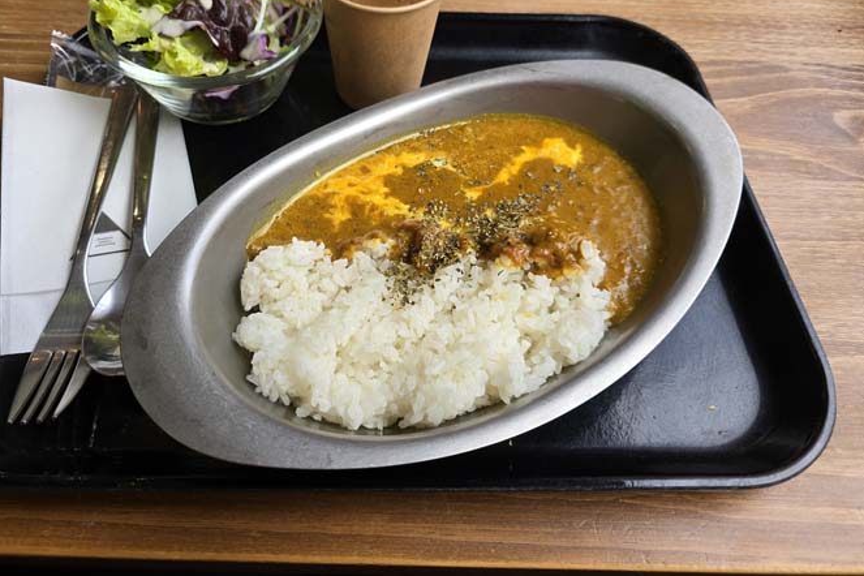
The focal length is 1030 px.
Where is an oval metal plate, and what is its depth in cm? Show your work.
Position in the image: (222, 227)
Opposite edges: (128, 378), (733, 138)
Apparent size = sqrt((733 - 128)^2 + (378 - 138)^2) = 651 px
True size: about 29.3 cm
Depth = focal length * true size / apparent size = 1030 * 29.3 / 651 = 46.4 cm
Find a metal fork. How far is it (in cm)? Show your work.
Position in the image: (76, 300)
Opposite edges: (37, 420), (128, 86)
Apparent size = sqrt((128 - 37)^2 + (420 - 86)^2) = 346 px
True size: about 15.1 cm
Depth = focal length * true size / apparent size = 1030 * 15.1 / 346 = 45.0 cm
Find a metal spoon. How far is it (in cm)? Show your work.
Position in the image: (137, 256)
Opposite edges: (100, 373), (155, 102)
Apparent size = sqrt((155 - 100)^2 + (373 - 102)^2) = 277 px
True size: about 12.4 cm
Depth = focal length * true size / apparent size = 1030 * 12.4 / 277 = 46.1 cm
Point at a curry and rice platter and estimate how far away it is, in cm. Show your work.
Position in the image: (434, 269)
Opposite edges: (132, 388), (736, 149)
Apparent size = sqrt((736 - 132)^2 + (388 - 149)^2) = 650 px
True size: about 30.0 cm
Depth = focal length * true size / apparent size = 1030 * 30.0 / 650 = 47.5 cm
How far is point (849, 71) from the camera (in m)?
0.610
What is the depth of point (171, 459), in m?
0.427
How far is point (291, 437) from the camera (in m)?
0.399
